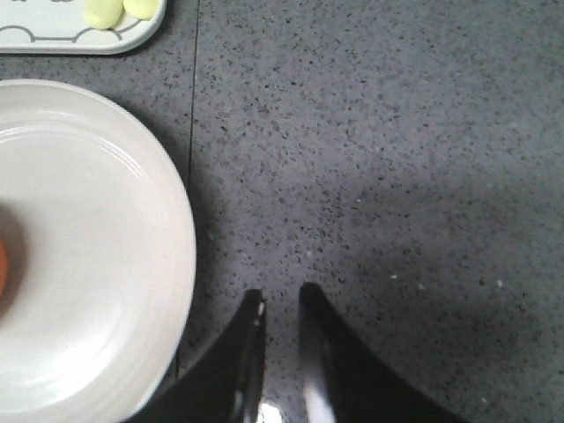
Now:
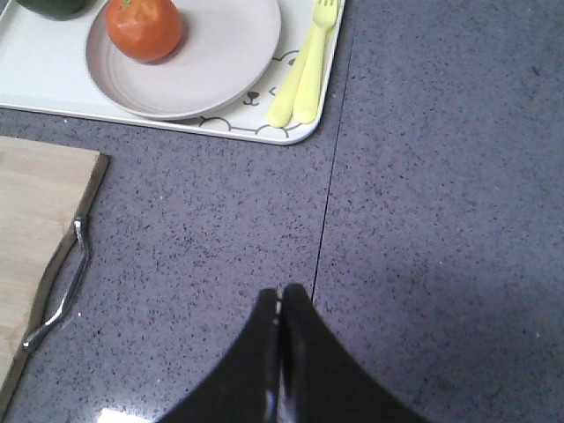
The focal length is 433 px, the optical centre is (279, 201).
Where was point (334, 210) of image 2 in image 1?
[203, 144]
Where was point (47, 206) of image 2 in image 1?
out of view
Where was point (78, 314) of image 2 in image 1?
out of view
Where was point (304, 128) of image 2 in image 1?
[143, 26]
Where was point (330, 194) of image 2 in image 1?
[194, 121]
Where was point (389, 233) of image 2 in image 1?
[283, 168]
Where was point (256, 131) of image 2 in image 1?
[73, 40]
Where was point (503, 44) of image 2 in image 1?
out of view
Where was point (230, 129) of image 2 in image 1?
[33, 40]
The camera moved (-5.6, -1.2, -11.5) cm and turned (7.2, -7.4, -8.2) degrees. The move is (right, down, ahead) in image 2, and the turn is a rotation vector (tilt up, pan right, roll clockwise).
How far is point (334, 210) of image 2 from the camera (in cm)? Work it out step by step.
Match in image 1: (203, 144)
Lens distortion: small
Corrected for the turn = (203, 144) rotated by (-7.2, 7.4, 8.2) degrees = (265, 193)
Disparity in x = 265 - 334 = -69 px
Pixels from centre = 265 - 279 = -14 px
Depth = (focal length · move right - pixels from centre · move ahead) / disparity = (433 · (-5.6) - (-14) · (-11.5)) / (-69) = (-2424.8 - 161) / (-69) = -2585.8 / (-69) = 37.5 cm
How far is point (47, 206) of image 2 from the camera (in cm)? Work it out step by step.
Match in image 1: out of view, so can't triangulate
Estimated depth ≈ 38.5 cm
